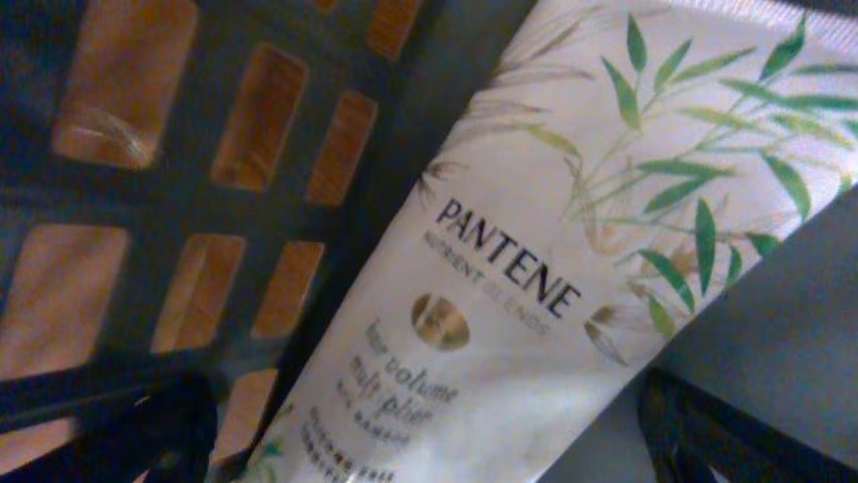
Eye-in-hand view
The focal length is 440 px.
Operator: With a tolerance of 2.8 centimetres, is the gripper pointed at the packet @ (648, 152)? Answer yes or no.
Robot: no
